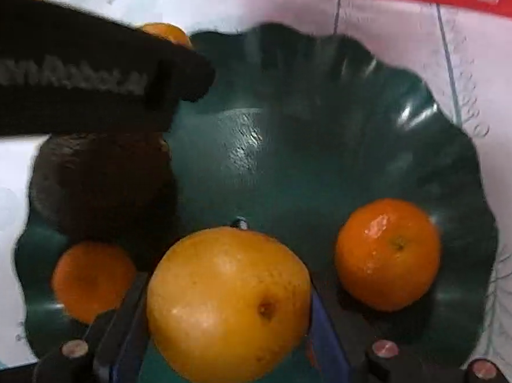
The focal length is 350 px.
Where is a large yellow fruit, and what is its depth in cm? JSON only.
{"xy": [229, 307], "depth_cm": 8.5}
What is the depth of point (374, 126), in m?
0.177
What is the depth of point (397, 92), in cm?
17.2
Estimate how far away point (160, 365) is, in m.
0.150
